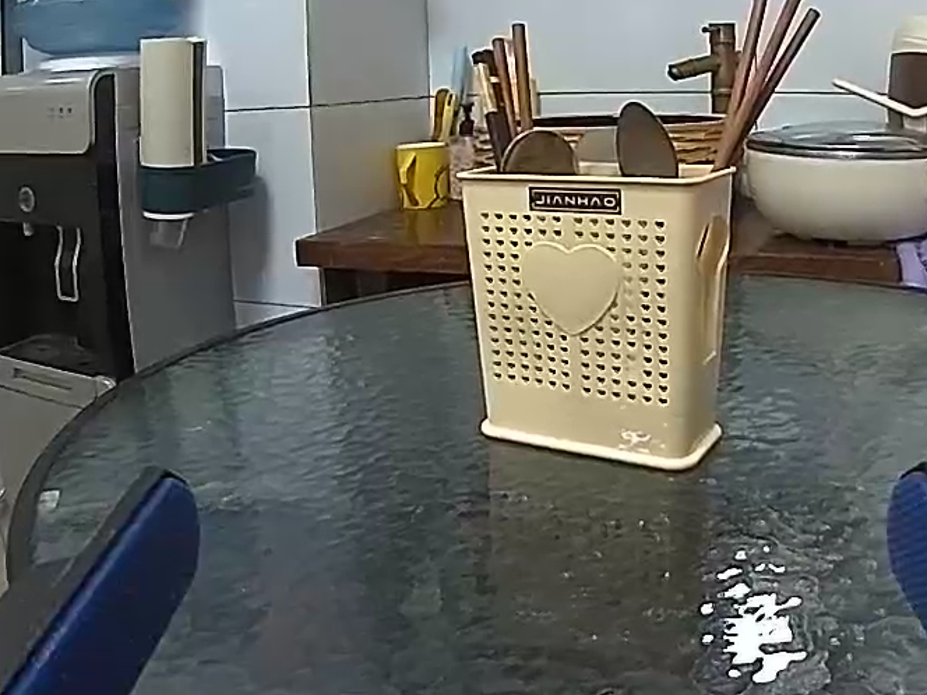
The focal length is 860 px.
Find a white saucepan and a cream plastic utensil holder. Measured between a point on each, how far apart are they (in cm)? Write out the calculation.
White saucepan: at (855, 184), depth ≈ 95.7 cm
Cream plastic utensil holder: at (598, 279), depth ≈ 44.6 cm
Offset in the image plane ≈ 34.5 cm
Depth offset = 95.7 - 44.6 = 51.1 cm
Total distance = √(offset in the image plane² + depth offset²) = √(34.5² + 51.1²) = 61.7 cm
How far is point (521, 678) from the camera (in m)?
0.28
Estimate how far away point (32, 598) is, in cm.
7.9
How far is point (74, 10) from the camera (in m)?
1.05
